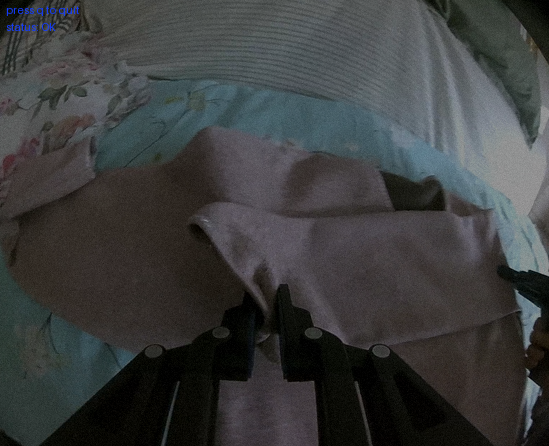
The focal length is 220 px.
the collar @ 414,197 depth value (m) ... 0.218
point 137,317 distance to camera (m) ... 0.112
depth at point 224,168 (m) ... 0.159
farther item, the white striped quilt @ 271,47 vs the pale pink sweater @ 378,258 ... white striped quilt
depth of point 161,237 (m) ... 0.148
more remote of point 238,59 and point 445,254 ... point 238,59
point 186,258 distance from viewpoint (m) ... 0.141
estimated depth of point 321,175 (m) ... 0.213
